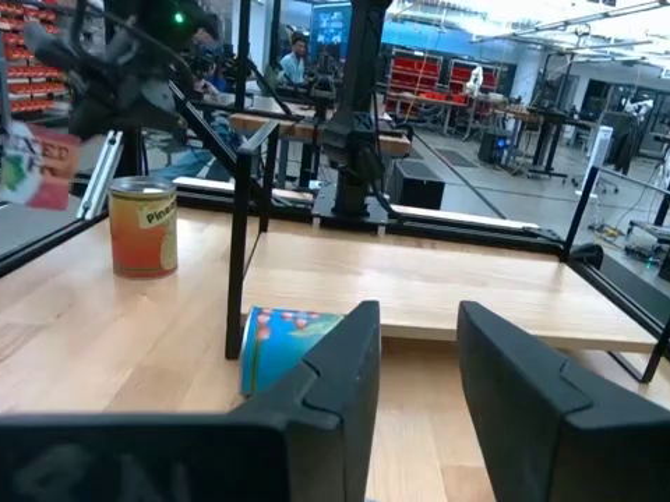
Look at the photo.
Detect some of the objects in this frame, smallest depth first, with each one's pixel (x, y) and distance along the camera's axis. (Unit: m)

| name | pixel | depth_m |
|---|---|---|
| blue can | [275, 339] | 0.325 |
| orange soup can | [141, 209] | 0.463 |
| black computer tower | [494, 144] | 4.093 |

